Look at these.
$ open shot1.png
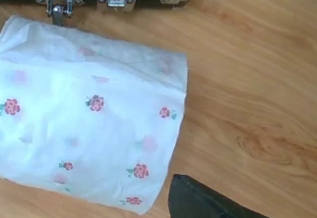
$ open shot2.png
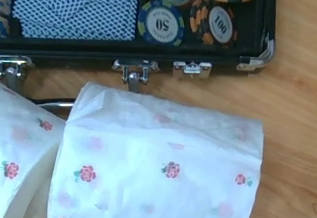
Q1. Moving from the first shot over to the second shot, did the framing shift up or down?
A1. Up

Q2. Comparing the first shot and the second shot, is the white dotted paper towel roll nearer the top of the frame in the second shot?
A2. No

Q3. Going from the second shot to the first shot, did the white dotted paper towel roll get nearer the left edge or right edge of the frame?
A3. Left edge

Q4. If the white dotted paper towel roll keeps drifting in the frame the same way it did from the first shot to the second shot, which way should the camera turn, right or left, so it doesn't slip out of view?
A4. Right

